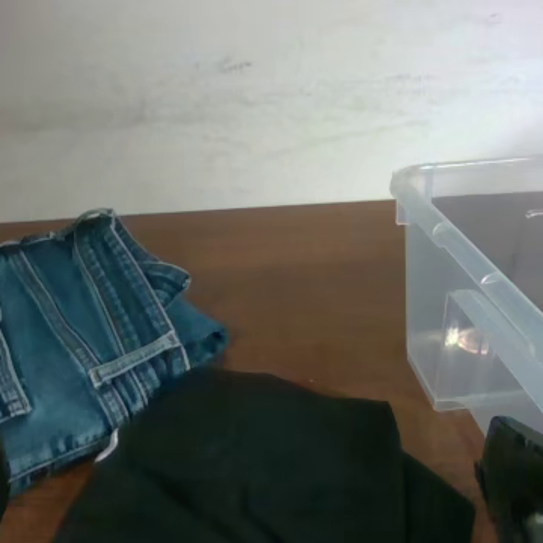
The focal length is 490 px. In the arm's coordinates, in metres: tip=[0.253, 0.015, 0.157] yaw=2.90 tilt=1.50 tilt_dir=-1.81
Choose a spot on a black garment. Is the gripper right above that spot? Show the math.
Black garment: at (263, 462)
Going straight down, the gripper lands: below the image
Error right in the image ≈ -0.002 m
Error up in the image ≈ 0.103 m
Image right, in the arm's axes = (cos(yaw), sin(yaw)) = (cos(2.90), sin(2.90)) = (-0.971, 0.239)
Image up, in the arm's axes = (-sin(yaw), cos(yaw)) = (-0.239, -0.971)
Move = error right · image right + error up · image up = -0.002 · (-0.971, 0.239) + 0.103 · (-0.239, -0.971) = (-0.023, -0.100) m
Target = tip + move = (0.253, 0.015) + (-0.023, -0.100) = (0.230, -0.085) m
Distance to move = √((-0.023)² + (-0.100)²) = 0.103 m
Lined up (within 0.02 m)? 0.103 ≥ 0.02, so no
